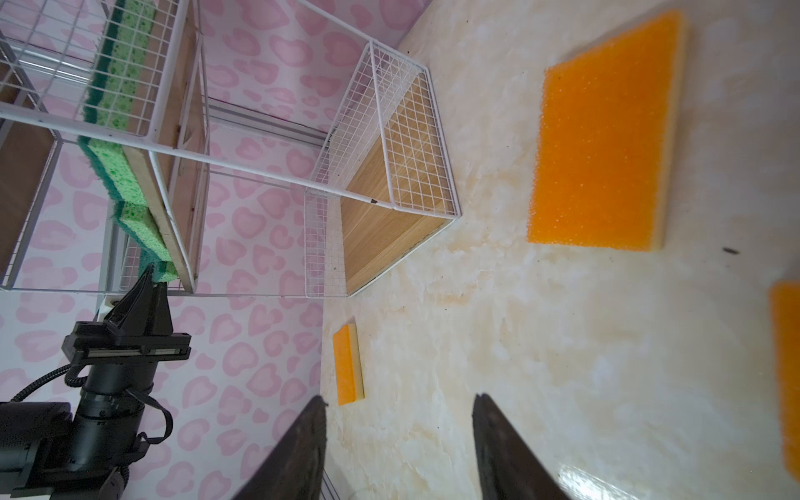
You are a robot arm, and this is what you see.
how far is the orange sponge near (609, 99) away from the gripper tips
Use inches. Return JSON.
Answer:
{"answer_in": 7.6}
